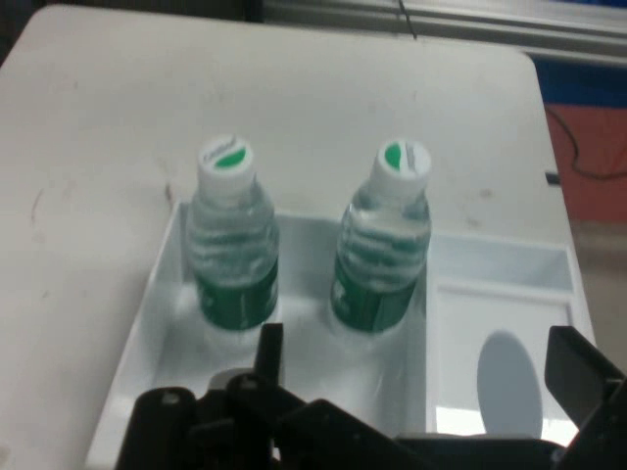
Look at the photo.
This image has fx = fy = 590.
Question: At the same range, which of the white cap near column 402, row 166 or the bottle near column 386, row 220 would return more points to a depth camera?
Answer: the bottle

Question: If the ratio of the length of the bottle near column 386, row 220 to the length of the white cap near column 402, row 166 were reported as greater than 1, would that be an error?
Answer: no

